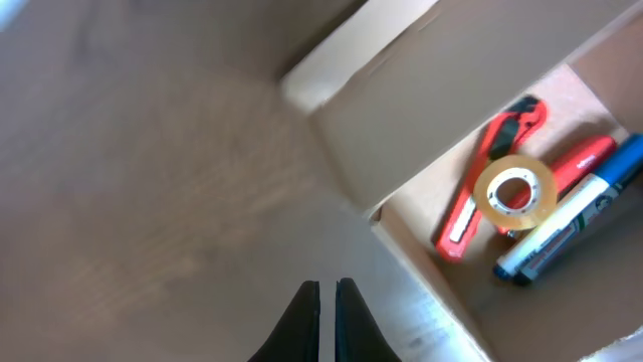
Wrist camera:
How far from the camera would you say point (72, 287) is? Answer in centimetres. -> Maybe 37.5 cm.
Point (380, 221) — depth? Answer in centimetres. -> Approximately 20.7 cm.
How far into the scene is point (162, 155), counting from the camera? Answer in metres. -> Its depth is about 0.336 m.
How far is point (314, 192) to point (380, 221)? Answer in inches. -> That's roughly 4.4 in.
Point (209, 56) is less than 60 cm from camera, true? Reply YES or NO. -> YES.
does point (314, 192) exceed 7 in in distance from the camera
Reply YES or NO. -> YES.
